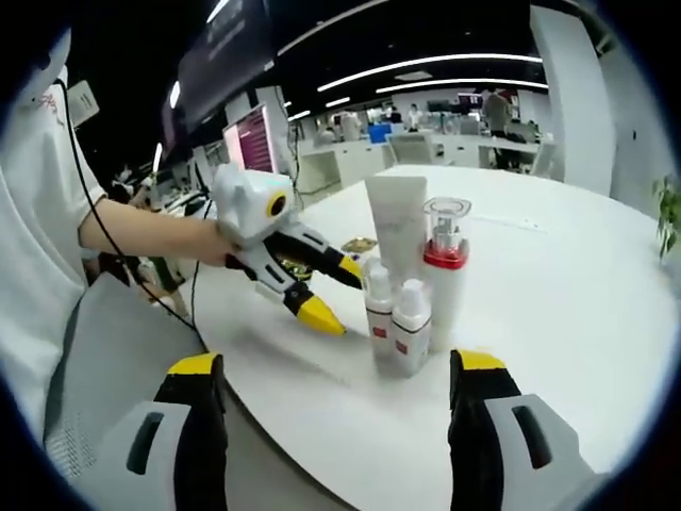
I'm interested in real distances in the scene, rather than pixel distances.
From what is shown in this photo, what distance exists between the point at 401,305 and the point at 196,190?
1.638 metres

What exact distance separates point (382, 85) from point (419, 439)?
6481 millimetres

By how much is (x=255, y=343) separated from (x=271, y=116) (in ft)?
1.850

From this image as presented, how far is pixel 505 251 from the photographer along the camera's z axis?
0.343 meters

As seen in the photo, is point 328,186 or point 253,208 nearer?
point 253,208

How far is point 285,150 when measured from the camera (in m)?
0.591

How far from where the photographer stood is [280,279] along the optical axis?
0.726 feet

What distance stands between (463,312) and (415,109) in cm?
615.0

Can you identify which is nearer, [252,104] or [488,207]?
[488,207]

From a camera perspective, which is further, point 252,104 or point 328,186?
point 328,186

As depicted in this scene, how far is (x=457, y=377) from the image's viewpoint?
78 mm

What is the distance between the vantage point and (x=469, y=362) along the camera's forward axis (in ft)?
0.268

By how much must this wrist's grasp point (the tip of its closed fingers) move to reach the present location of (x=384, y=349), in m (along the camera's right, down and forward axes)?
(0.041, 0.046, 0.099)

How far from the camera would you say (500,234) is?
39.3cm

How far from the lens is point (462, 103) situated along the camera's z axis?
355.3 cm

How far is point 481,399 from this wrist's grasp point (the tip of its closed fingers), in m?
0.082

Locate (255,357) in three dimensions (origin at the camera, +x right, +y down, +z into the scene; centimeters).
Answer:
(-11.3, 14.1, 27.9)

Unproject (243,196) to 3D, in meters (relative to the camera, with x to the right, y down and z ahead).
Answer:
(-0.086, -0.055, 0.190)

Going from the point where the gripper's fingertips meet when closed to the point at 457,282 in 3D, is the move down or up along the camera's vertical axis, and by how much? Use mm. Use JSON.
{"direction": "up", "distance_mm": 33}

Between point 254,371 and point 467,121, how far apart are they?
170.39 inches

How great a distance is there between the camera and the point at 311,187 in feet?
12.638

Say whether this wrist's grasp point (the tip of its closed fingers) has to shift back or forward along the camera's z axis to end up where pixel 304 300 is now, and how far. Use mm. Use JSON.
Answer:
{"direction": "forward", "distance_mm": 86}

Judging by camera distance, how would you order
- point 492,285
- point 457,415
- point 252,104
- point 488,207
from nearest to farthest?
point 457,415 < point 492,285 < point 488,207 < point 252,104

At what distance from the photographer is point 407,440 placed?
0.495ft

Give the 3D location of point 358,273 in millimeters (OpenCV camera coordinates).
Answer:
(24, 19, 255)

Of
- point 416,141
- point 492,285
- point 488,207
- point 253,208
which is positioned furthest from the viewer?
point 416,141

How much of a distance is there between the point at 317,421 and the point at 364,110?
6.219m
